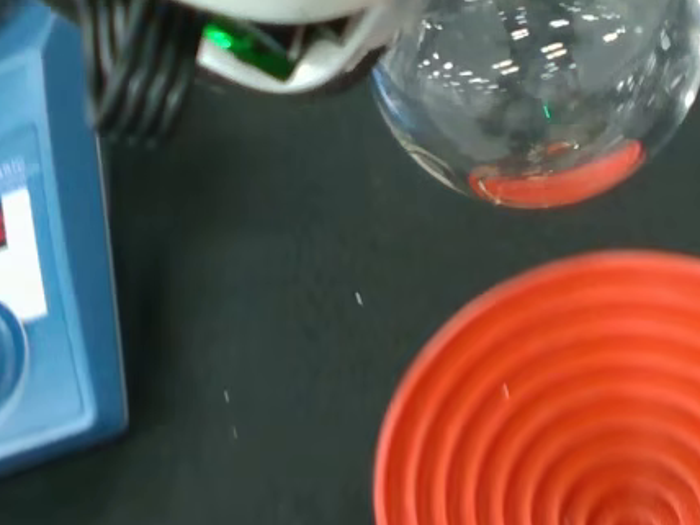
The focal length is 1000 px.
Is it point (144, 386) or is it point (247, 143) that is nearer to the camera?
point (144, 386)

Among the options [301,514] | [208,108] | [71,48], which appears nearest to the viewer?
[301,514]

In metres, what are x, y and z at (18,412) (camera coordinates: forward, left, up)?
(0.282, 0.092, -0.042)

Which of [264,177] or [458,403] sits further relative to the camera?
[264,177]

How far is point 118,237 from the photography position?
0.351m

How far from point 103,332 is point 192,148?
9.8cm

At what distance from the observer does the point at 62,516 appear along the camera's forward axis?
28.6 cm

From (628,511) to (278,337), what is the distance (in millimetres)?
120

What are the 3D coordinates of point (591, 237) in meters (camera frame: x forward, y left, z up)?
(0.286, -0.070, 0.007)

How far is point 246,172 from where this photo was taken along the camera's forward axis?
1.153 ft

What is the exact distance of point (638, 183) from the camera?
29.3 centimetres

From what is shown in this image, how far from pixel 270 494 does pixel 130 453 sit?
0.049 metres

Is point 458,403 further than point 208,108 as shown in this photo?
No

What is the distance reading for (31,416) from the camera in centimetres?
28.1

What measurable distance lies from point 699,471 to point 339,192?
157mm

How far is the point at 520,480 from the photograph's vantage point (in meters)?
0.215

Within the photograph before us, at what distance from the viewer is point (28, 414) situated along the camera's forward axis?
0.282 m

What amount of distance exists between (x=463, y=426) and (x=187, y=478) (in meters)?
0.100

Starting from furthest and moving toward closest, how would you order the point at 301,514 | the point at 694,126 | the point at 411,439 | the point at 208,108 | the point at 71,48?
the point at 208,108 → the point at 71,48 → the point at 694,126 → the point at 301,514 → the point at 411,439

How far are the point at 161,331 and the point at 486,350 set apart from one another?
0.136 metres

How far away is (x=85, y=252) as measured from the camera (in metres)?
0.301

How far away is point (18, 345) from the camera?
286mm

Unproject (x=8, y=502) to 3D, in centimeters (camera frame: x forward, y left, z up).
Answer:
(29.5, 9.9, -7.0)
